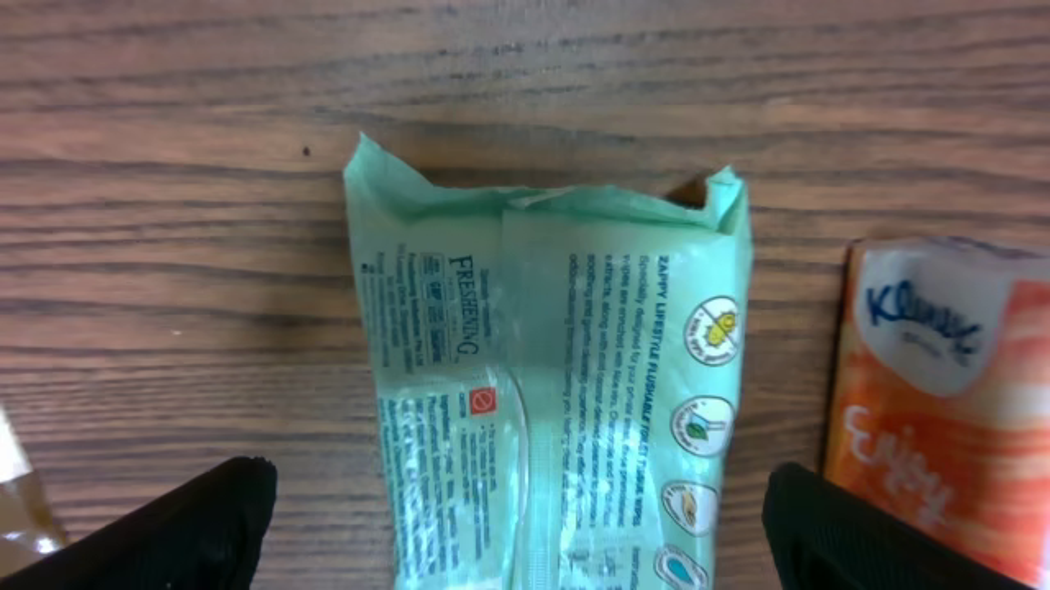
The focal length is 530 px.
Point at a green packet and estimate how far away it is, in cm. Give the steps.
Location: (552, 297)
Opposite edges: (371, 363), (740, 363)
Size in pixels = 740 - 371 = 369 px
Actual size ≈ 6.9 cm
Distance = focal length * actual size / size in pixels = 530 * 6.9 / 369 = 9.9 cm
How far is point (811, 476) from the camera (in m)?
0.082
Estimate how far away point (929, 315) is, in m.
0.100
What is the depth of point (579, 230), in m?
0.094
